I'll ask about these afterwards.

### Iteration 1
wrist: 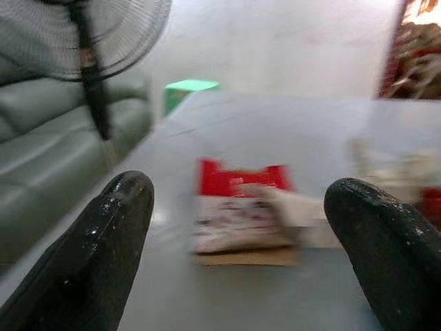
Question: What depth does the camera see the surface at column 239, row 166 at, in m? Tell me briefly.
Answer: I'd estimate 0.395 m.

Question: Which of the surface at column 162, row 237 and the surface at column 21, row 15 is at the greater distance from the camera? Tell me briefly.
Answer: The surface at column 21, row 15 is more distant.

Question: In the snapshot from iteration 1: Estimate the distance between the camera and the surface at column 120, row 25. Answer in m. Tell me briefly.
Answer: Maybe 0.612 m.

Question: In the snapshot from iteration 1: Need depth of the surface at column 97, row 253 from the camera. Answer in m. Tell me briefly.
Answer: 0.061 m or so.


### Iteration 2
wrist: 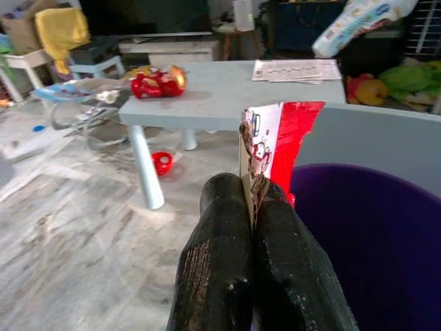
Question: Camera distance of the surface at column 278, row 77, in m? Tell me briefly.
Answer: The depth is 1.051 m.


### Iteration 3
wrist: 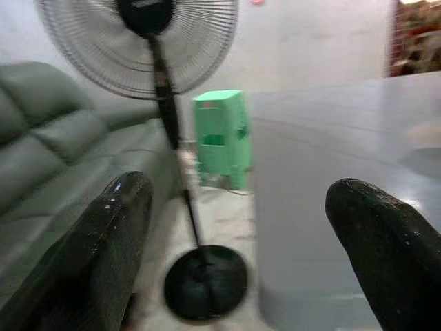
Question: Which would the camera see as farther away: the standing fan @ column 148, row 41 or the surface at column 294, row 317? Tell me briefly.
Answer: That's the standing fan @ column 148, row 41.

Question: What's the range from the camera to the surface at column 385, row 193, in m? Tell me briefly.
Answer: 0.083 m from the camera.

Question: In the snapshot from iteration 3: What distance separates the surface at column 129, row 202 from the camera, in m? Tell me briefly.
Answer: The surface at column 129, row 202 sits about 0.081 m away.

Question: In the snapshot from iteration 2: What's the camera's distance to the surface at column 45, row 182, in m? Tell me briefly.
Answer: Roughly 1.415 m.

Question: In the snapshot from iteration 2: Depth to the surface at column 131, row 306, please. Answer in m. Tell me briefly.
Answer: Roughly 0.900 m.

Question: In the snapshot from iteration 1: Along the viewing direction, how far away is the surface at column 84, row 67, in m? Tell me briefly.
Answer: It's 0.674 m away.

